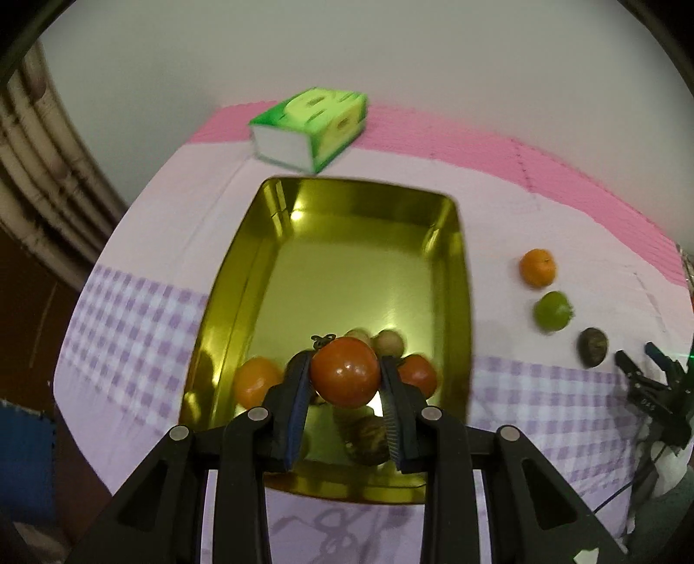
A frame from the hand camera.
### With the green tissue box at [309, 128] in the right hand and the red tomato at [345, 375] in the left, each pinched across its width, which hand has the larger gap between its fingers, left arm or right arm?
Right arm

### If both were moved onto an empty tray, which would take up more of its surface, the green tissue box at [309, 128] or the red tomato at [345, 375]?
The green tissue box

